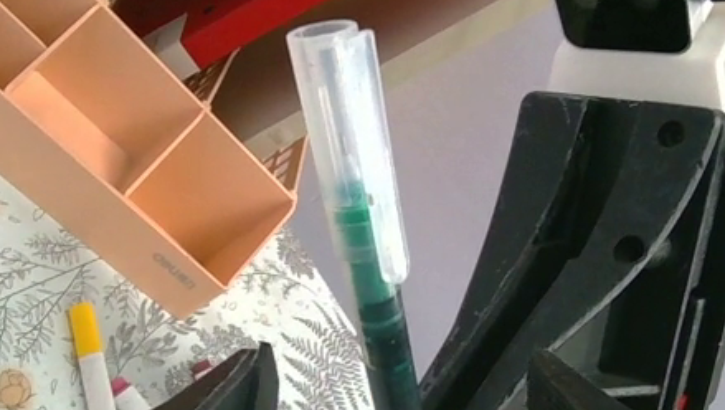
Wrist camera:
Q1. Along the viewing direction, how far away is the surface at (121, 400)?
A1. The camera is 37.2 cm from the surface at (121, 400).

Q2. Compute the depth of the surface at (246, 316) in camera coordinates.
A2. I'd estimate 52.1 cm.

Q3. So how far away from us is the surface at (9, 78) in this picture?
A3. It's roughly 40.5 cm from the lens.

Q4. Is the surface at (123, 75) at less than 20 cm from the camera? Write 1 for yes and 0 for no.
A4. 0

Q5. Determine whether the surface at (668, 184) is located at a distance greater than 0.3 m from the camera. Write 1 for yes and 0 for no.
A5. 0

